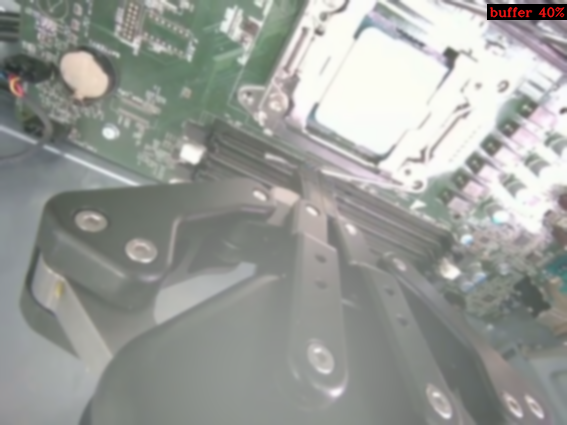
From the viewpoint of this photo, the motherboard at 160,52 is 147 millimeters away.
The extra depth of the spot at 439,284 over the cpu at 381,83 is 50 millimeters.
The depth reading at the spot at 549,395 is 165 millimeters.
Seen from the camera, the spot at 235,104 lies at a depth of 158 millimeters.
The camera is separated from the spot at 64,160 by 167 millimeters.
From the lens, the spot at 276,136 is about 165 millimeters away.
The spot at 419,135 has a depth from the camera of 156 millimeters.
